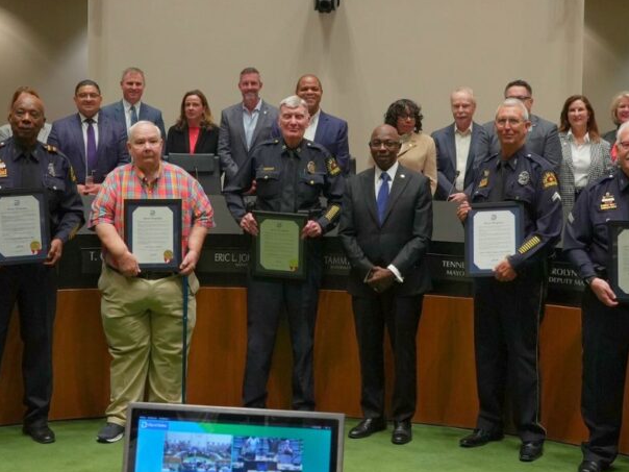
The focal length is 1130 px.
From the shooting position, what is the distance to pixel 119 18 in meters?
9.36

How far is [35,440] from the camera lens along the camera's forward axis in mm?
6044

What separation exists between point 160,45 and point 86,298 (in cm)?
353

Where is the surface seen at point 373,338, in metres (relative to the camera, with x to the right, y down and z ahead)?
(0.32, 0.56, 6.14)

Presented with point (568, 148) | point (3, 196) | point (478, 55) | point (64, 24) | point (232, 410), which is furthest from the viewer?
point (64, 24)

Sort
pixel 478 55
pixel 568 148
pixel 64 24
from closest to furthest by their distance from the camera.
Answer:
pixel 568 148 → pixel 478 55 → pixel 64 24

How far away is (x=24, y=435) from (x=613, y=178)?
11.1 feet

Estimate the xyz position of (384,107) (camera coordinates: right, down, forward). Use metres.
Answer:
(0.58, -1.06, 9.34)

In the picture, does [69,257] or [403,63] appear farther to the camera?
[403,63]

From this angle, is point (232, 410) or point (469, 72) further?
point (469, 72)

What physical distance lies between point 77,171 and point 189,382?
1.45 meters

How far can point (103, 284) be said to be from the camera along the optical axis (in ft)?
19.6

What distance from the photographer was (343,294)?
6.45m

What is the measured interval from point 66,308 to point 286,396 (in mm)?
1357

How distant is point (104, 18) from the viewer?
9.38 m

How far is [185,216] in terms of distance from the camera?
5936mm

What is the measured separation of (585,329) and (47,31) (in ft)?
30.8

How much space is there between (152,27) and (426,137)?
343cm

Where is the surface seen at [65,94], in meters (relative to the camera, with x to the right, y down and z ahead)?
(-2.93, -1.66, 13.27)

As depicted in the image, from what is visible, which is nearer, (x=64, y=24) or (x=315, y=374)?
(x=315, y=374)

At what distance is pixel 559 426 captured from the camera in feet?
20.1

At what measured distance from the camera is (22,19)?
43.4ft

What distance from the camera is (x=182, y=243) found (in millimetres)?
5912
